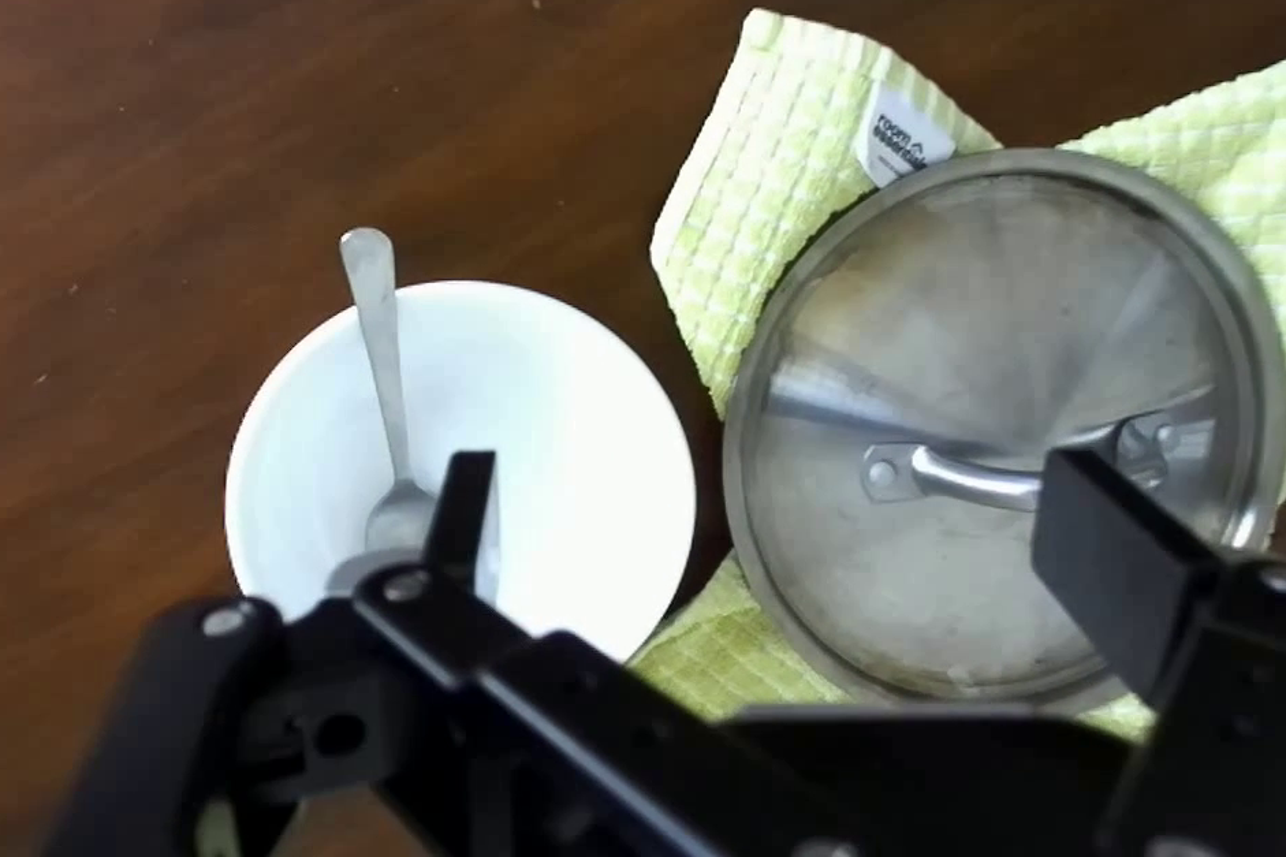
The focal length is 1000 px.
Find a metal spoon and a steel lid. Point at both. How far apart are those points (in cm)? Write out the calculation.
Metal spoon: at (402, 513), depth ~ 30.9 cm
Steel lid: at (1016, 315), depth ~ 32.1 cm
Offset in the image plane ~ 20.4 cm
Depth offset = 32.1 - 30.9 = 1.2 cm
Straight-line distance = sqrt(offset in the image plane**2 + depth offset**2) = sqrt(20.4**2 + 1.2**2) = 20.4 cm
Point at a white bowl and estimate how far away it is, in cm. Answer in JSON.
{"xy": [529, 387], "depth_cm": 30.0}
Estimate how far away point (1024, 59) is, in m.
0.32
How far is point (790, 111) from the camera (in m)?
0.30
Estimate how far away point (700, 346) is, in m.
0.31
